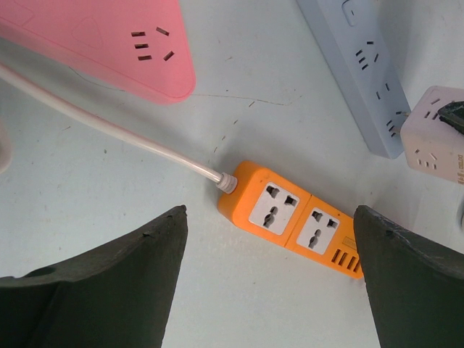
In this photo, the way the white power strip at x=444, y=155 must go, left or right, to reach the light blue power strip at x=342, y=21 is left.
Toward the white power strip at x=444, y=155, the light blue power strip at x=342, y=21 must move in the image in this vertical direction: down.
